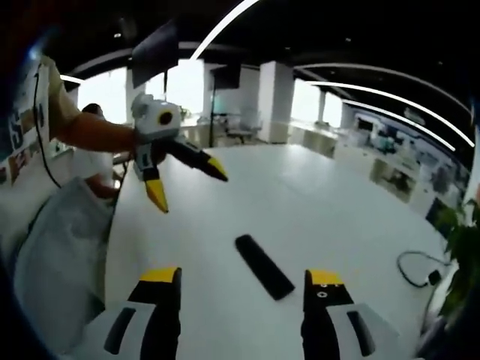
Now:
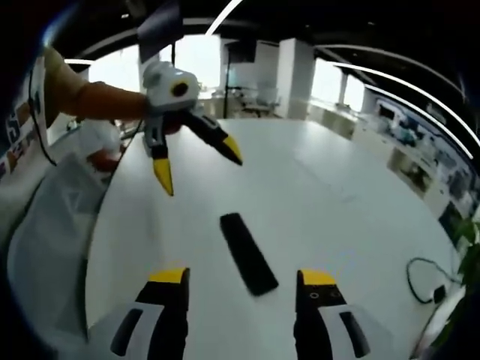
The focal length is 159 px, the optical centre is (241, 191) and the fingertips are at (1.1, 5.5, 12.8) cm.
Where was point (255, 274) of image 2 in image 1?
[274, 282]
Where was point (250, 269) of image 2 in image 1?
[269, 279]
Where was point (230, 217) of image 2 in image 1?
[243, 238]
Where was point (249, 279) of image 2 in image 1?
[270, 287]
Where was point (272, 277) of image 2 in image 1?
[289, 283]
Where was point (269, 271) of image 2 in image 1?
[285, 278]
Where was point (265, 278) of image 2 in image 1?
[283, 284]
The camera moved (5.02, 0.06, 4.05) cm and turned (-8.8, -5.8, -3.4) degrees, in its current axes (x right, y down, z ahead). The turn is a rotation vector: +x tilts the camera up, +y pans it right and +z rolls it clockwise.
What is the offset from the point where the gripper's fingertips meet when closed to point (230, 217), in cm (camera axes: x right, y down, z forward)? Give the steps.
In image 1: (243, 238)
Lens distortion: small
Corrected for the turn = (243, 238) rotated by (8.8, 5.8, 3.4) degrees = (257, 213)
Disparity in x = 257 - 230 = 27 px
Pixels from centre = 257 - 241 = 16 px
Depth = (focal length * move right - pixels from centre * move ahead) / disparity = (159 * 5.02 - 16 * 4.05) / 27 = (798.18 - 64.8) / 27 = 733.38 / 27 = 27.2 cm
Right of the camera = (x - centre x) * depth / focal length = (230 - 241) * 27.2 / 159 = -1.9 cm
Down from the camera = (y - centre y) * depth / focal length = (217 - 191) * 27.2 / 159 = 4.4 cm
Offset = (right, down, depth) - fingertips = (-1.9, 4.4, 27.2) - (1.1, 5.5, 12.8) = (-3.0, -1.1, 14.4) cm
Between the fingers? no
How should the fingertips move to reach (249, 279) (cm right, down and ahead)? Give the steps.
In image 1: (270, 287)
Lens distortion: too large to triangulate
Depth by eye ~ 19.8 cm
Right of the camera ~ 1.1 cm
Down from the camera ~ 12.3 cm
Offset = (right, down, depth) - fingertips = (1.1, 12.3, 19.8) - (1.1, 5.5, 12.8) = (0.0, 6.8, 7.0) cm
Between the fingers? no
